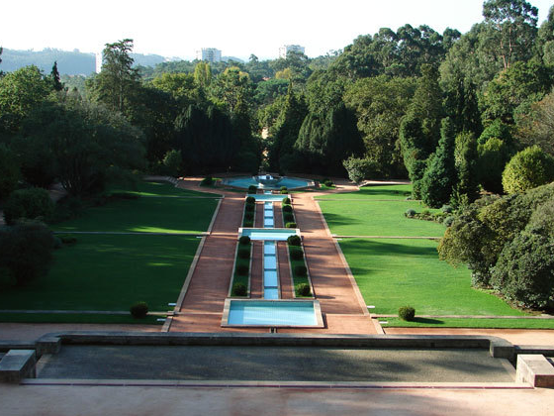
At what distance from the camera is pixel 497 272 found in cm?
2387

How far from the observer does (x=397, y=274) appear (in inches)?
1080

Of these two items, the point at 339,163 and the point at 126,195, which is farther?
the point at 339,163

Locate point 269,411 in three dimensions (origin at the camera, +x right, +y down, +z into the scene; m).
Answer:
(-0.16, 4.36, 12.62)

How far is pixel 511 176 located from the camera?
4515 centimetres

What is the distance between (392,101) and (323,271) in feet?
130

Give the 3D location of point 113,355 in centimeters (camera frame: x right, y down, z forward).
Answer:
(-442, 397, 1588)

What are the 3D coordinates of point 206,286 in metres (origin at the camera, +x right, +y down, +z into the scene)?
(-3.07, 3.41, 25.55)

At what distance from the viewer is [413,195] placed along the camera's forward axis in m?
49.7

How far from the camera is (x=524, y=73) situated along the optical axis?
61976 mm

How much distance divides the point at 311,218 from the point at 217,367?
27297 millimetres

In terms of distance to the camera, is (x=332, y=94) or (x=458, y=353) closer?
(x=458, y=353)

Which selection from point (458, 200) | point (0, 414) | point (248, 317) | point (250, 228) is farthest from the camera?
point (458, 200)

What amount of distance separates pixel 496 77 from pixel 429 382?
65759 mm

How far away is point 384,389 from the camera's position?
14.0 m

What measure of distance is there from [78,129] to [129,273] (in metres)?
20.1

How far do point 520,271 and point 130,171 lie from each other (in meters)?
30.6

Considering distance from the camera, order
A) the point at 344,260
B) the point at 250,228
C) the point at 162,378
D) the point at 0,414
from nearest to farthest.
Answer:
the point at 0,414 < the point at 162,378 < the point at 344,260 < the point at 250,228

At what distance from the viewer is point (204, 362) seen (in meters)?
15.6

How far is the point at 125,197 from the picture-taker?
1875 inches

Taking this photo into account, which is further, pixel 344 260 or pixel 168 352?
pixel 344 260

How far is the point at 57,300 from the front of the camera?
74.1ft

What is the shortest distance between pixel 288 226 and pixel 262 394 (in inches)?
999
